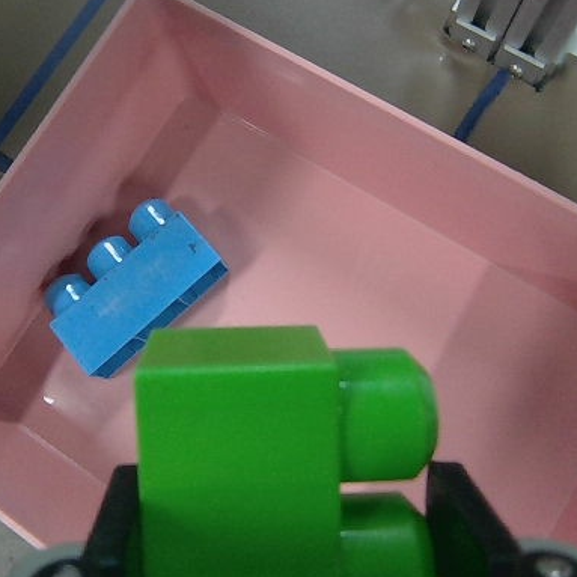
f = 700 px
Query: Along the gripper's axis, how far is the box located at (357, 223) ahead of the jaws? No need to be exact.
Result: 25 cm
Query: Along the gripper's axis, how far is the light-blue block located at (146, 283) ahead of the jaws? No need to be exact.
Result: 22 cm
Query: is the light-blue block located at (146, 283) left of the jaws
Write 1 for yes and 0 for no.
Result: 1
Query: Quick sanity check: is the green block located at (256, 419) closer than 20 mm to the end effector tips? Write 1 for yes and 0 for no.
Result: 0
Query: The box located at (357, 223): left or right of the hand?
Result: Right
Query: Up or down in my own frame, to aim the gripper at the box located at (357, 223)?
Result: Up
